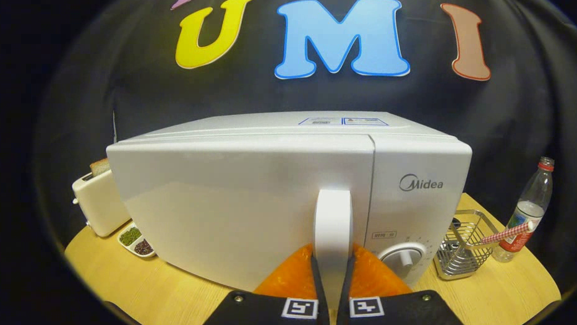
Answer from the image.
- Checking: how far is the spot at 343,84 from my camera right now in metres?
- Roughly 0.455 m
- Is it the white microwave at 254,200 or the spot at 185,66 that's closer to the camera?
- The white microwave at 254,200
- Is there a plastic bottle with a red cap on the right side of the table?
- Yes, a bottle with a red cap stands on the right.
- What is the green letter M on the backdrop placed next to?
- The M is blue, not green; it's between the U and the I.
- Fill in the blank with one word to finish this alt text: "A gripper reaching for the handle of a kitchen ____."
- Microwave
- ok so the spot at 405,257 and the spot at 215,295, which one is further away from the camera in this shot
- The spot at 215,295
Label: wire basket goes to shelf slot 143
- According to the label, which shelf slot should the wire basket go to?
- Slot 143
